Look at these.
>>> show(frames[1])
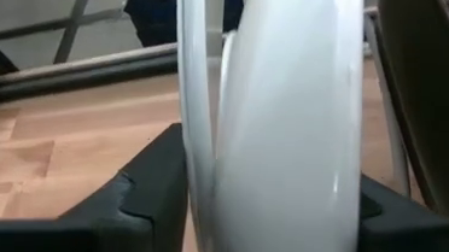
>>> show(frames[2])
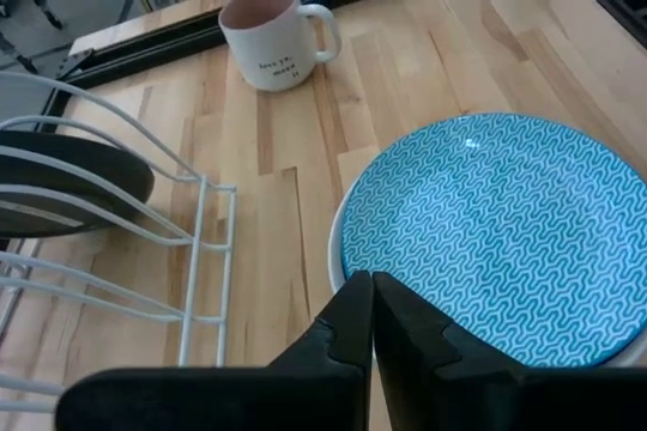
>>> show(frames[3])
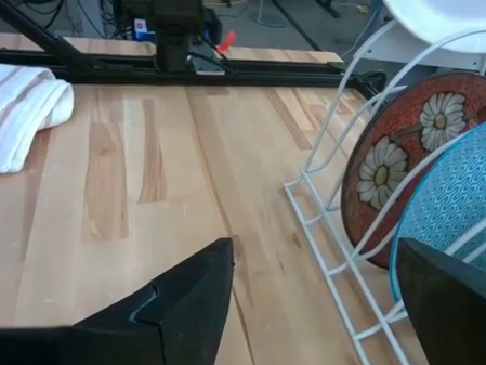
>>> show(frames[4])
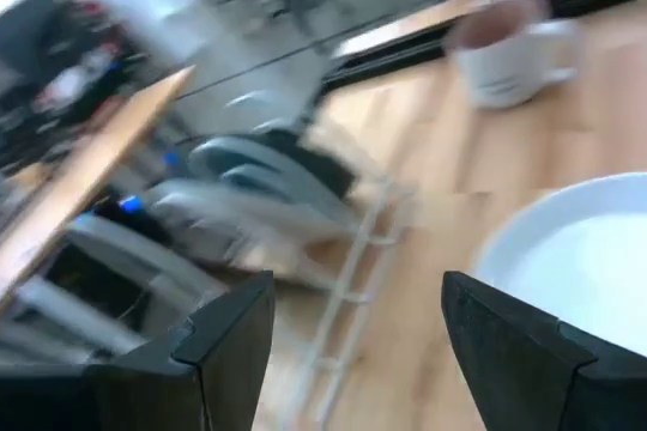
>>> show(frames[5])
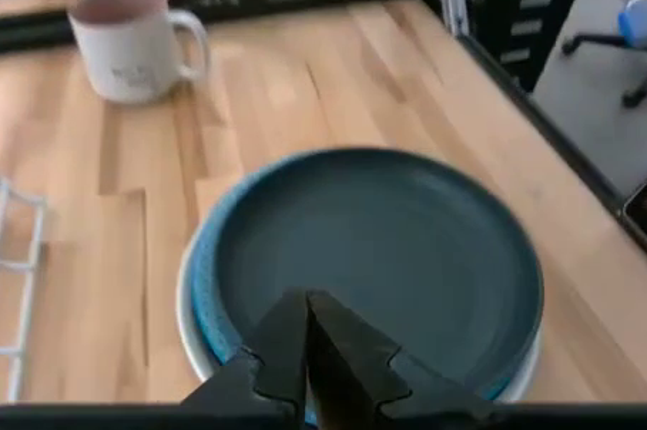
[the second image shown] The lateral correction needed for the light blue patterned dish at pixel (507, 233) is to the right.
